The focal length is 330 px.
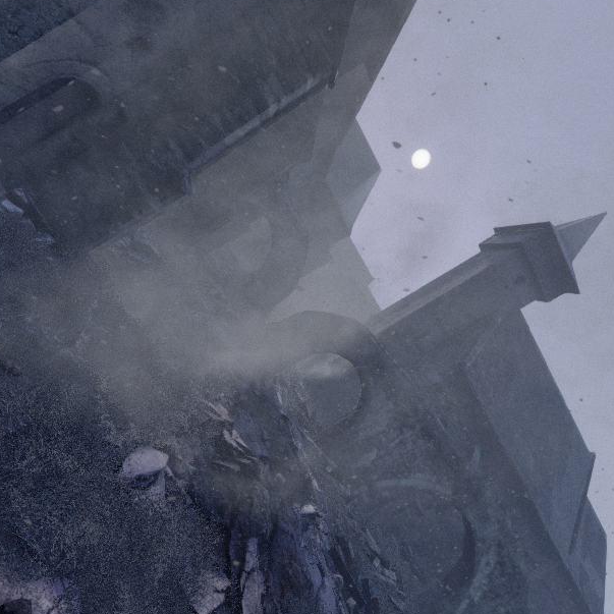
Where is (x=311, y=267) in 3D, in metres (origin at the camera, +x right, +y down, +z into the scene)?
(0.32, -2.88, 23.77)

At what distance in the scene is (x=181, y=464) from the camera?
4.49 m

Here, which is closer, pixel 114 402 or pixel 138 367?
pixel 114 402

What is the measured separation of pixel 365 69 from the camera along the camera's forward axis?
8.41 m

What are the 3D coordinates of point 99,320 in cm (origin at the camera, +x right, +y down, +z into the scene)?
(-292, 19, 464)

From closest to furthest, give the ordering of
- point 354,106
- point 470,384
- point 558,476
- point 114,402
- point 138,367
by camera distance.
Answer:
point 114,402 → point 138,367 → point 354,106 → point 470,384 → point 558,476

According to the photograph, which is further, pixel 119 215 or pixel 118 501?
pixel 119 215

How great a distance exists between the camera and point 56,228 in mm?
4965

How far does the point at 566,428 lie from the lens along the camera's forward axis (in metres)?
20.1

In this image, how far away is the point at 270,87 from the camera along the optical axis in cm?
478

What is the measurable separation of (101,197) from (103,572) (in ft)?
15.2

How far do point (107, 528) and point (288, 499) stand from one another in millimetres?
4259

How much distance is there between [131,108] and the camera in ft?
15.6

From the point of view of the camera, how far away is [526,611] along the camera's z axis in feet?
39.4

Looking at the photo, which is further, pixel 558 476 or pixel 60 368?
pixel 558 476

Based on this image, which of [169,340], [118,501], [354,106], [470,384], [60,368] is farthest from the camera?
[470,384]

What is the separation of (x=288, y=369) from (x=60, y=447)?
1150 centimetres

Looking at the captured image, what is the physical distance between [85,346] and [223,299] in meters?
6.54

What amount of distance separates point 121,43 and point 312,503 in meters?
8.91

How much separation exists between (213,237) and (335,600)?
39.2ft

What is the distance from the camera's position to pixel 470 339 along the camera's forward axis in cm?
1654

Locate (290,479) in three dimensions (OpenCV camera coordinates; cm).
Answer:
(-34, 369, 695)

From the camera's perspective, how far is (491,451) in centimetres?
1612
